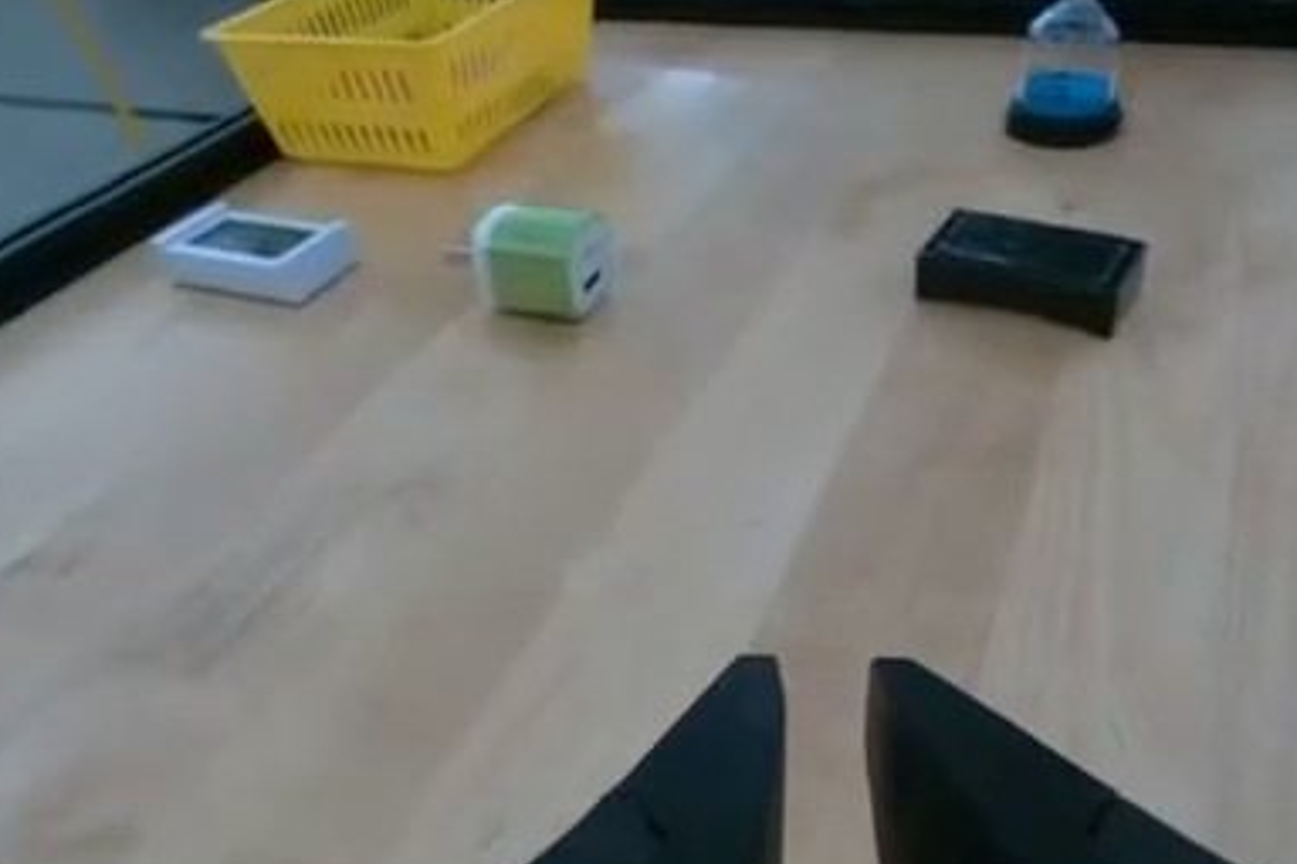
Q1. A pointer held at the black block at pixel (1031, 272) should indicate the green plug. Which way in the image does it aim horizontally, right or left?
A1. Left

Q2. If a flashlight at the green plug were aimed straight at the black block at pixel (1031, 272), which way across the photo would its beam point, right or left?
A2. Right

